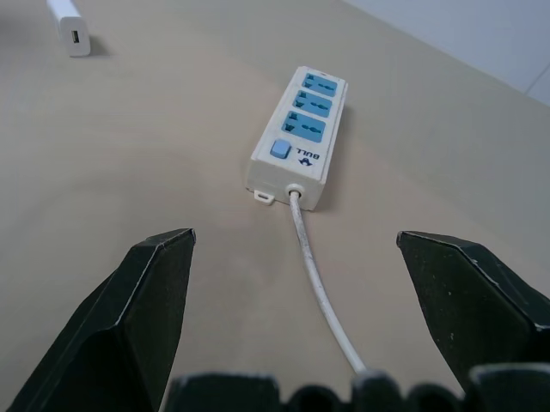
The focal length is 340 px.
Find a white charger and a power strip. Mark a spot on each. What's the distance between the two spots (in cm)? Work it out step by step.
White charger: pixel (73, 34), depth ~ 31.5 cm
Power strip: pixel (293, 152), depth ~ 25.8 cm
Difference across the image ~ 23.6 cm
Depth difference = 31.5 - 25.8 = 5.7 cm
Distance = sqrt(difference across the image**2 + depth difference**2) = sqrt(23.6**2 + 5.7**2) = 24.3 cm
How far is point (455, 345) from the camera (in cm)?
7.6
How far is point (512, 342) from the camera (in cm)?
6.0
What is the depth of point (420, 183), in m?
0.34
